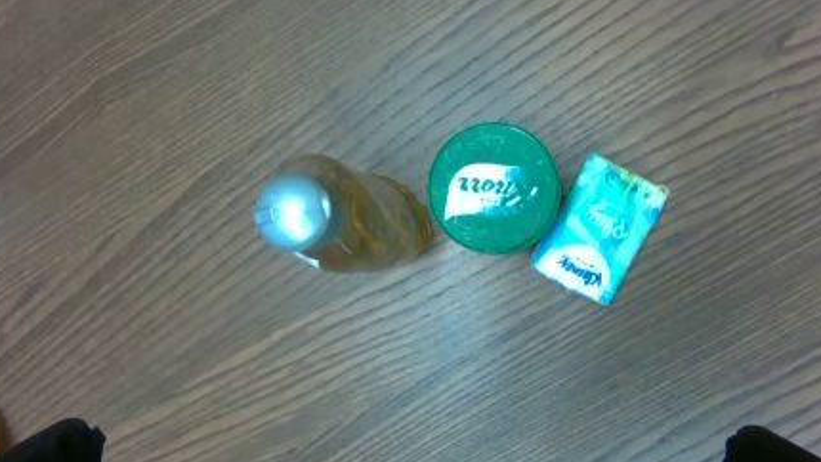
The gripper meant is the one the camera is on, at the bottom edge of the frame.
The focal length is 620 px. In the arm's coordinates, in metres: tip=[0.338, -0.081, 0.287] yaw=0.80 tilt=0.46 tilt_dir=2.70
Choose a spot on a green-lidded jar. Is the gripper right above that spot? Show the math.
Green-lidded jar: pixel (495, 182)
Spot straight below the gripper: (504, 289)
Offset right in the picture ~ -0.001 m
Offset up in the picture ~ 0.059 m
Picture right, in the arm's axes = (cos(yaw), sin(yaw)) = (cos(0.80), sin(0.80)) = (0.697, 0.717)
Picture up, in the arm's axes = (-sin(yaw), cos(yaw)) = (-0.717, 0.697)
Move = offset right * picture right + offset up * picture up = -0.001 * (0.697, 0.717) + 0.059 * (-0.717, 0.697) = (-0.043, 0.040) m
Target = tip + move = (0.338, -0.081) + (-0.043, 0.040) = (0.295, -0.041) m
Distance to move = sqrt((-0.043)**2 + 0.040**2) = 0.059 m
Lined up (within 0.02 m)? 0.059 >= 0.02, so no
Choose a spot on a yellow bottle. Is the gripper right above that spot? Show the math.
Yellow bottle: pixel (338, 214)
Spot straight below the gripper: (504, 289)
Offset right in the picture ~ -0.058 m
Offset up in the picture ~ 0.041 m
Picture right, in the arm's axes = (cos(yaw), sin(yaw)) = (cos(0.80), sin(0.80)) = (0.697, 0.717)
Picture up, in the arm's axes = (-sin(yaw), cos(yaw)) = (-0.717, 0.697)
Move = offset right * picture right + offset up * picture up = -0.058 * (0.697, 0.717) + 0.041 * (-0.717, 0.697) = (-0.070, -0.013) m
Target = tip + move = (0.338, -0.081) + (-0.070, -0.013) = (0.268, -0.094) m
Distance to move = sqrt((-0.070)**2 + (-0.013)**2) = 0.071 m
Lined up (within 0.02 m)? 0.071 >= 0.02, so no
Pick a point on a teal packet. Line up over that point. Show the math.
Teal packet: pixel (589, 249)
Spot straight below the gripper: (504, 289)
Offset right in the picture ~ 0.048 m
Offset up in the picture ~ 0.025 m
Picture right, in the arm's axes = (cos(yaw), sin(yaw)) = (cos(0.80), sin(0.80)) = (0.697, 0.717)
Picture up, in the arm's axes = (-sin(yaw), cos(yaw)) = (-0.717, 0.697)
Move = offset right * picture right + offset up * picture up = 0.048 * (0.697, 0.717) + 0.025 * (-0.717, 0.697) = (0.016, 0.052) m
Target = tip + move = (0.338, -0.081) + (0.016, 0.052) = (0.354, -0.029) m
Distance to move = sqrt(0.016**2 + 0.052**2) = 0.054 m
Already lined up (within 0.02 m)? 0.054 >= 0.02, so no
